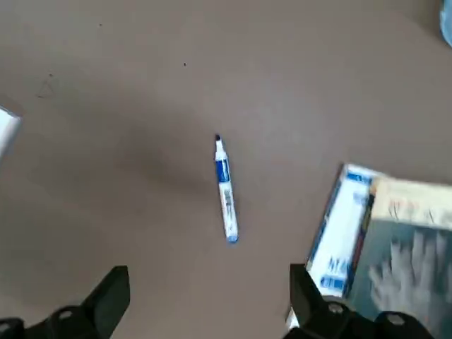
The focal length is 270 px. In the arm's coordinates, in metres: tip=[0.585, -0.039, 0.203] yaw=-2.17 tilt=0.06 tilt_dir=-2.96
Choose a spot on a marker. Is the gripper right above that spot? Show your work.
Marker: at (229, 220)
Where the gripper would land: (213, 189)
Gap right in the picture: about 0.019 m
Gap up in the picture: about -0.037 m
Picture right, in the arm's axes = (cos(yaw), sin(yaw)) = (cos(-2.17), sin(-2.17)) = (-0.564, -0.826)
Picture up, in the arm's axes = (-sin(yaw), cos(yaw)) = (0.826, -0.564)
Move = gap right * picture right + gap up * picture up = 0.019 * (-0.564, -0.826) + (-0.037) * (0.826, -0.564) = (-0.041, 0.005) m
New position = tip + move = (0.585, -0.039) + (-0.041, 0.005) = (0.544, -0.034) m
Distance to move = sqrt((-0.041)^2 + 0.005^2) = 0.041 m
Lined up (within 0.02 m)? 0.041 >= 0.02, so no
